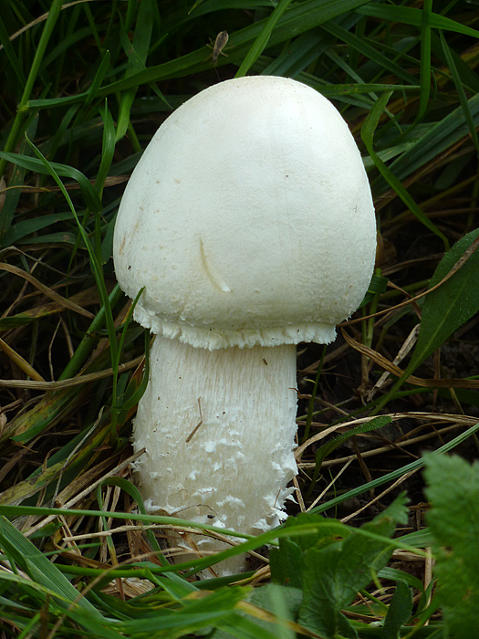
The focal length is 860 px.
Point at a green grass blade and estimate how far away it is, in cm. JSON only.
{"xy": [387, 172], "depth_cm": 28.2}
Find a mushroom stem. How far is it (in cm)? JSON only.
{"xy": [218, 434], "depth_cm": 24.5}
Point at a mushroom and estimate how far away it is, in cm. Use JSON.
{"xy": [237, 288], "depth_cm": 22.2}
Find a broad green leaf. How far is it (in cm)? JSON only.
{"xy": [345, 572], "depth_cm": 18.9}
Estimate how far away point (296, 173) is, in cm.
22.5
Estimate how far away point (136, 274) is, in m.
0.23
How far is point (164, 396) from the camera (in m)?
0.25
